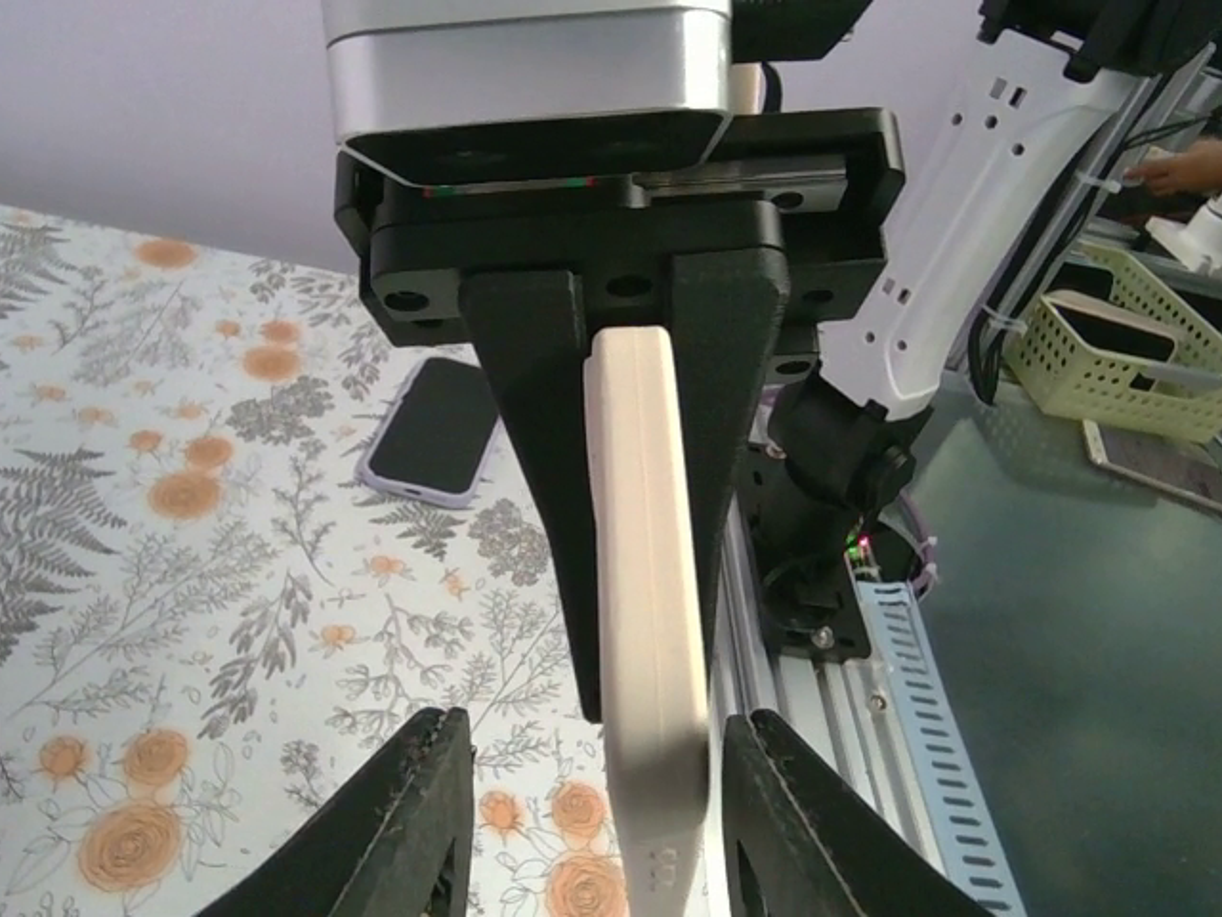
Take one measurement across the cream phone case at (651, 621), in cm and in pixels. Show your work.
Real size ≈ 1.2 cm
Opposite edges: (599, 625), (696, 619)
Size in the image = √((696 − 599)² + (625 − 619)²) = 97 px
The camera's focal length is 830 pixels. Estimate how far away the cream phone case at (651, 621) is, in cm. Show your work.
Depth = focal length × real size / size in the image = 830 × 1.2 / 97 = 10.3 cm
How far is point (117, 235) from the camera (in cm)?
69.6
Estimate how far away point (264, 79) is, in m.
0.68
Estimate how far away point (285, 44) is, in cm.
66.8
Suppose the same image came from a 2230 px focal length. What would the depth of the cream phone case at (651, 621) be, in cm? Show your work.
Depth = focal length × real size / size in the image = 2230 × 1.2 / 97 = 27.6 cm
